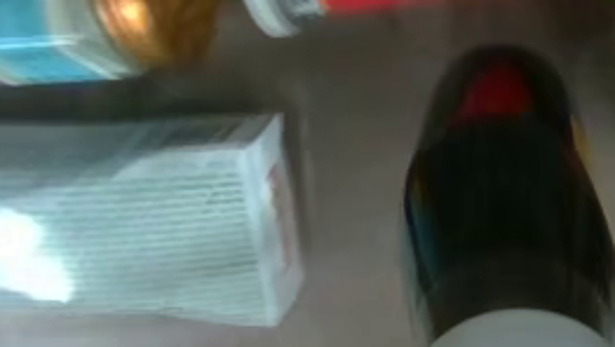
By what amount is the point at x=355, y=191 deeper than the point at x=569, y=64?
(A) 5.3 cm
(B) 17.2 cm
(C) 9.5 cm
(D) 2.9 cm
D
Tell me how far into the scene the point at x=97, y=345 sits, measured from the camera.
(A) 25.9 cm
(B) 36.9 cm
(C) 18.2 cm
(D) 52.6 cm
A
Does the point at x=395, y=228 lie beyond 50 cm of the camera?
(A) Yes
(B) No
B
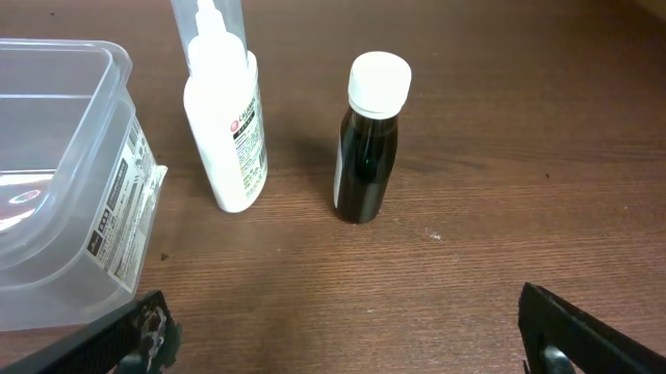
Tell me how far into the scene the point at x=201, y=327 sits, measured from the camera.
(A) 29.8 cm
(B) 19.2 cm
B
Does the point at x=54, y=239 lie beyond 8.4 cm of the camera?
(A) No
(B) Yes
B
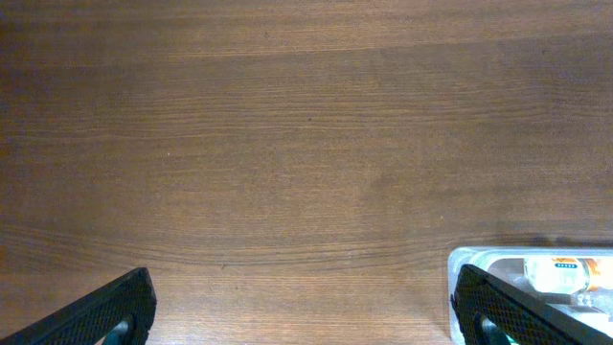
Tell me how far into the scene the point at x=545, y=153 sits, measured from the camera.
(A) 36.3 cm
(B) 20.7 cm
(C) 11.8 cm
A
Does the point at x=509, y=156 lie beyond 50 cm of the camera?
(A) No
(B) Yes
A
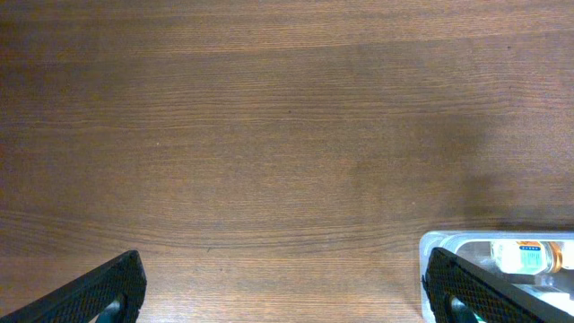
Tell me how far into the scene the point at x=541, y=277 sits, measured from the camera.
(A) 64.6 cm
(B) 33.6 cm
B
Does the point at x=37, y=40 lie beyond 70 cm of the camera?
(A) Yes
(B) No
B
